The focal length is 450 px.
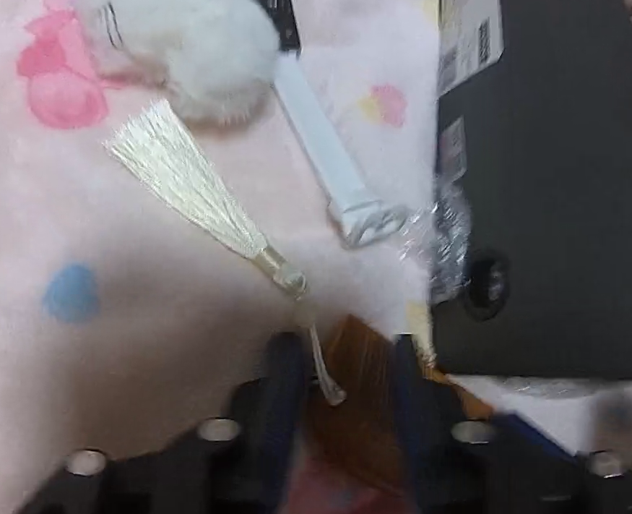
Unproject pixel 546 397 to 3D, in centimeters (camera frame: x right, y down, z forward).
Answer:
(11.2, 7.1, 19.1)

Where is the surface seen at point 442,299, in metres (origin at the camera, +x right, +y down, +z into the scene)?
(0.049, 0.017, 0.169)

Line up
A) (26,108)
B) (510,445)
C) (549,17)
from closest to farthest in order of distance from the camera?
1. (510,445)
2. (26,108)
3. (549,17)

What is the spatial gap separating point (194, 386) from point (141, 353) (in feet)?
0.061

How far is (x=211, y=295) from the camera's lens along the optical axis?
13.4 cm

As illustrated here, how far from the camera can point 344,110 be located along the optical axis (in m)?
0.173

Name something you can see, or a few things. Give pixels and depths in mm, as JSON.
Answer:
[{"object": "cream tassel", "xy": [196, 189], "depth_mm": 139}, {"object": "white-strapped watch", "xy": [304, 95], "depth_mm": 165}, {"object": "white fluffy toy", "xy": [181, 30], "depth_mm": 124}, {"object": "black box", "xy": [550, 168], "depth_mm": 136}, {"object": "amber comb", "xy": [358, 413], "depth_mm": 129}]

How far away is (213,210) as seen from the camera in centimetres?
14.0

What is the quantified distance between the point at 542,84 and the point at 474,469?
0.454 feet

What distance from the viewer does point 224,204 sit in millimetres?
142

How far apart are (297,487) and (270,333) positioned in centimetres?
5.2

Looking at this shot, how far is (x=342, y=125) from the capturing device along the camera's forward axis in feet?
0.561

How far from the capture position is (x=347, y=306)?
0.503 ft

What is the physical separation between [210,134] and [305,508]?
0.425 ft

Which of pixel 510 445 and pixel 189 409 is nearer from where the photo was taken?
pixel 510 445

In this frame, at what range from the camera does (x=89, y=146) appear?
0.126m

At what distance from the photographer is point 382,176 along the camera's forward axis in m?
0.173

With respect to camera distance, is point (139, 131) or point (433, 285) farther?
point (433, 285)
